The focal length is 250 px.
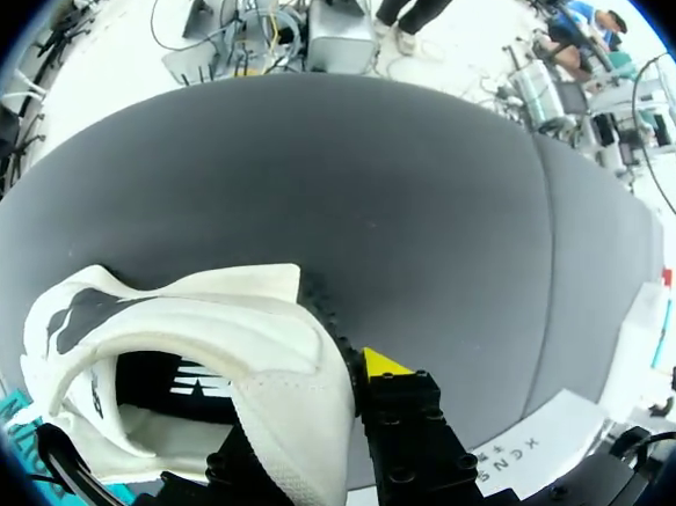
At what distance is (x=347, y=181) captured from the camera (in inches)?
5.82

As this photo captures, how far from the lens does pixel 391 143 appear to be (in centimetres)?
15.2

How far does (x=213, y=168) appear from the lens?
0.13 meters

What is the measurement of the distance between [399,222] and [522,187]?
13.9 cm

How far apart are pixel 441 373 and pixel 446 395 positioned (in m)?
0.03

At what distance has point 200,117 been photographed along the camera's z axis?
0.429ft

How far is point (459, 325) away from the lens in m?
0.17

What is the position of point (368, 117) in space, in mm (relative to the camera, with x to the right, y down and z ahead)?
(20, -93, 149)

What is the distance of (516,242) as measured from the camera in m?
0.17

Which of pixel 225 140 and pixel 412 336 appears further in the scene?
pixel 412 336

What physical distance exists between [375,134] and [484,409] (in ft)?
0.88

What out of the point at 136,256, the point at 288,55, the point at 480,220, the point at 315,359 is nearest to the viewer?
the point at 315,359

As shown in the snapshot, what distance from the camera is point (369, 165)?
0.491ft

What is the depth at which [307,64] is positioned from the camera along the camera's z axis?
69.5 cm

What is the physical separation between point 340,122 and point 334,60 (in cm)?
80.6

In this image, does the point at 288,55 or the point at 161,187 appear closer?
the point at 161,187

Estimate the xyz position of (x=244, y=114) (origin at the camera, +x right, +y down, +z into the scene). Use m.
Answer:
(-0.063, -0.093, 0.136)

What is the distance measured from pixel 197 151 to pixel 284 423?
158 mm

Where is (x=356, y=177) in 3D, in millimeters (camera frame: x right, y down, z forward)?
(11, -47, 149)

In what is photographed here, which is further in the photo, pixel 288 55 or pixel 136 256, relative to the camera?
pixel 288 55

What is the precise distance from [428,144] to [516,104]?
5.235 feet

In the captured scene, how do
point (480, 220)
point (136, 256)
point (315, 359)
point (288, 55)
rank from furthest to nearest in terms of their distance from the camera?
1. point (288, 55)
2. point (480, 220)
3. point (136, 256)
4. point (315, 359)

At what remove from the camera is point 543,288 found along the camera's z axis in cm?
18.3
